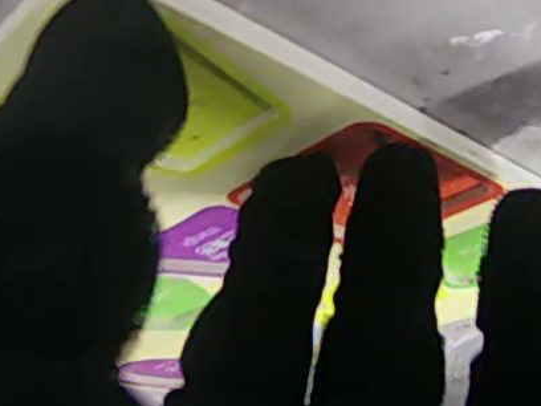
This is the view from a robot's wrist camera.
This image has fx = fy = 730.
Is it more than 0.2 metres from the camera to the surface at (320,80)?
No

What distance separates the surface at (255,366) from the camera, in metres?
About 0.121 metres

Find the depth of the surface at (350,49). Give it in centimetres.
About 12.9 centimetres

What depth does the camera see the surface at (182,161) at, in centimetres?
About 15.6 centimetres

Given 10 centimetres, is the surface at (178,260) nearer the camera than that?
No

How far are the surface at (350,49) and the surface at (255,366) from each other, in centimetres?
About 5.7 centimetres

